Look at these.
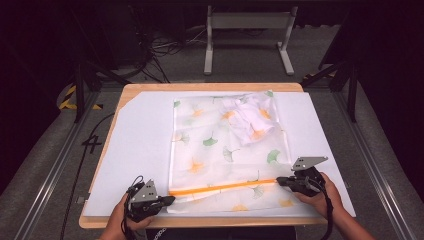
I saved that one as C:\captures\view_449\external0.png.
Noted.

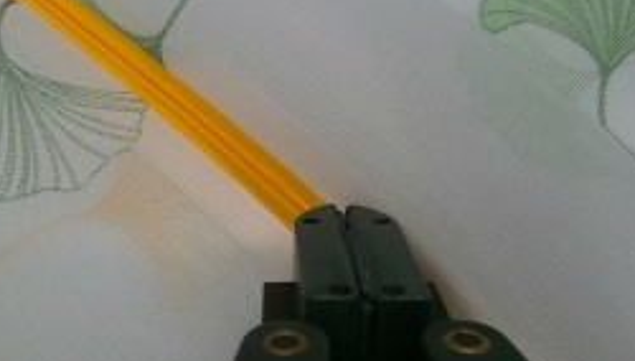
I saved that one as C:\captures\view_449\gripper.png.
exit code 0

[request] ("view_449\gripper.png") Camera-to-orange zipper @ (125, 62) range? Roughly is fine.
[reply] 15 cm
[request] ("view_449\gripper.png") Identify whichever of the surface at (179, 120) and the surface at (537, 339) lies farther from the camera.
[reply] the surface at (179, 120)
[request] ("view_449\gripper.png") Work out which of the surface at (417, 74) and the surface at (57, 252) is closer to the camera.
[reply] the surface at (57, 252)
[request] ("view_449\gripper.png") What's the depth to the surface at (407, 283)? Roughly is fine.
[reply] 8 cm
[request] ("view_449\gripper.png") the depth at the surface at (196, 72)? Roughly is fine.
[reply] 15 cm
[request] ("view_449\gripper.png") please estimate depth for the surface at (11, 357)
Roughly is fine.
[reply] 9 cm
